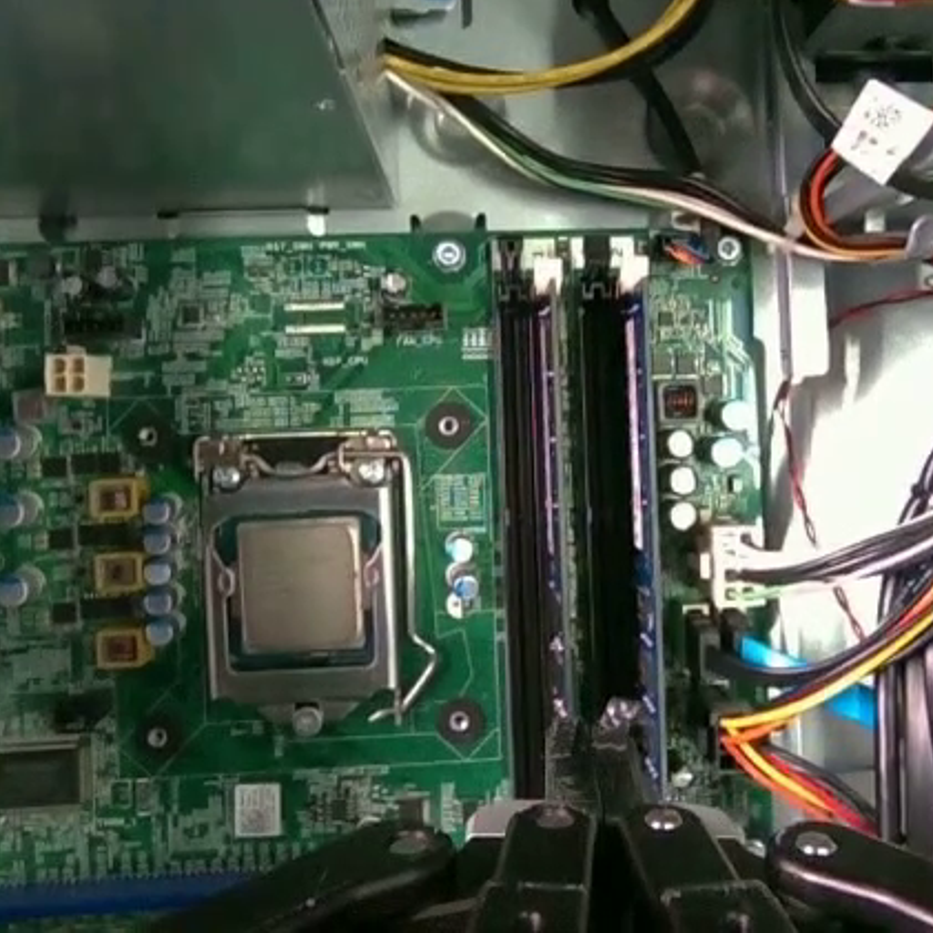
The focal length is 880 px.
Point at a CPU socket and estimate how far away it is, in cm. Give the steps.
Position in the image: (306, 513)
Opposite edges: (306, 435), (327, 720)
Size in pixels = √((327 - 306)² + (720 - 435)²) = 286 px
Actual size ≈ 7.1 cm
Depth = focal length · actual size / size in pixels = 880 · 7.1 / 286 = 21.8 cm
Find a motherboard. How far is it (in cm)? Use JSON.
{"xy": [242, 550], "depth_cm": 21.5}
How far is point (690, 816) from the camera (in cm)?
10.7
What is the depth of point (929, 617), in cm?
17.9
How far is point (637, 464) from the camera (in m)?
0.211
